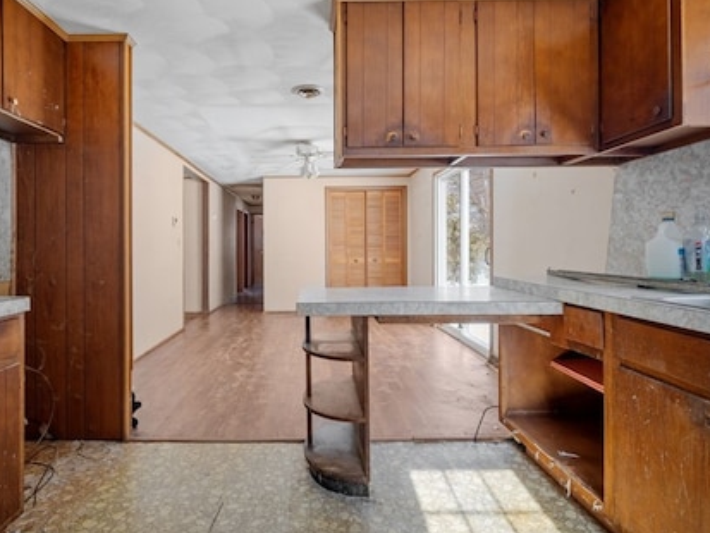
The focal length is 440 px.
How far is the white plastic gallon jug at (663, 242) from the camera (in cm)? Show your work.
Endpoints: (665, 214), (665, 278)
Actual size ≈ 28.9 cm
Apparent size = 278 − 214 = 64 px
Distance = focal length × actual size ÷ apparent size = 440 × 28.9 ÷ 64 = 198.7 cm
